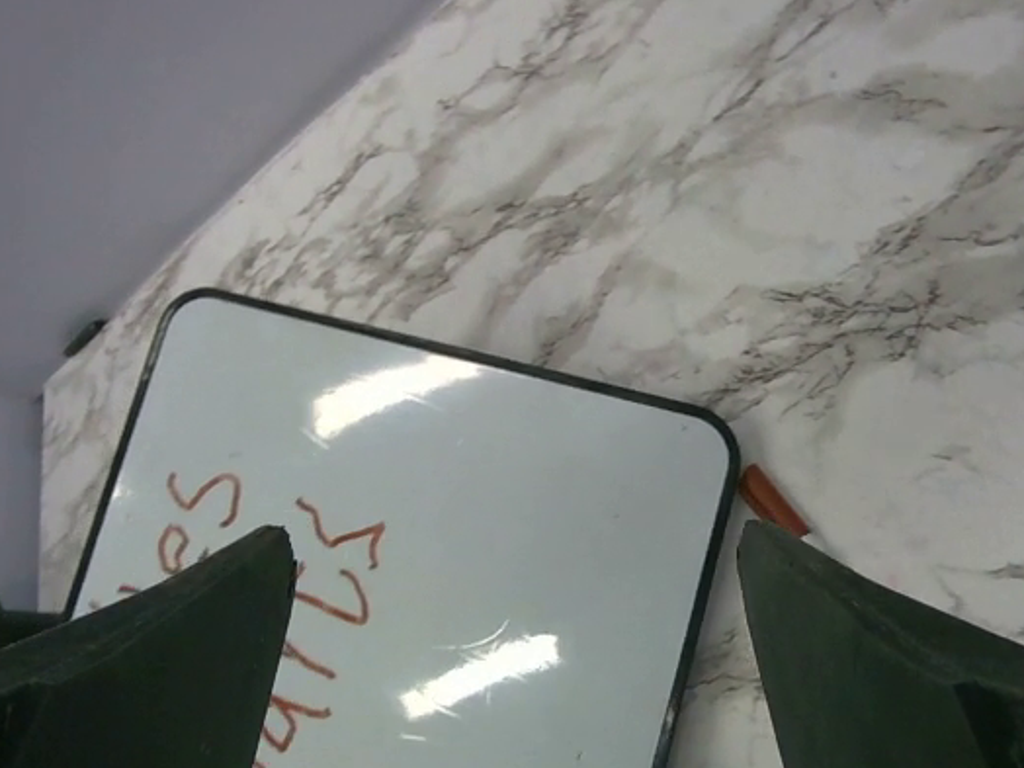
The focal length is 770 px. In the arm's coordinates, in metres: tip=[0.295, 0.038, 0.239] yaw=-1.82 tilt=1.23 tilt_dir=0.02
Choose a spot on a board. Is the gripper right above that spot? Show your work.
Board: at (505, 526)
Going straight down, the gripper lands at: (854, 595)
Error right in the image ≈ -0.135 m
Error up in the image ≈ 0.035 m
Image right, in the arm's axes = (cos(yaw), sin(yaw)) = (cos(-1.82), sin(-1.82)) = (-0.247, -0.969)
Image up, in the arm's axes = (-sin(yaw), cos(yaw)) = (0.969, -0.247)
Move = error right × image right + error up × image up = -0.135 × (-0.247, -0.969) + 0.035 × (0.969, -0.247) = (0.067, 0.122) m
New position = tip + move = (0.295, 0.038) + (0.067, 0.122) = (0.362, 0.160) m
Distance to move = √(0.067² + 0.122²) = 0.139 m
Lined up (within 0.02 m)? 0.139 ≥ 0.02, so no
